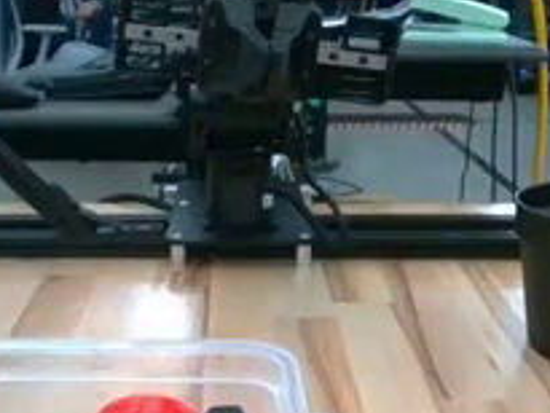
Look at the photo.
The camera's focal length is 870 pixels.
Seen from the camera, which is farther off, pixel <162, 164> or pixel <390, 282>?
pixel <162, 164>
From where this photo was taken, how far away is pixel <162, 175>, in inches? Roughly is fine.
41
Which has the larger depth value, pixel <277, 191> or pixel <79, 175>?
pixel <79, 175>
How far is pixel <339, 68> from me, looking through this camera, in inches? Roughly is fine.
24
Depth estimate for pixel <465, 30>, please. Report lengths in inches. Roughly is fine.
45
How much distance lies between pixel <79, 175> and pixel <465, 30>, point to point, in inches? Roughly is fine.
20
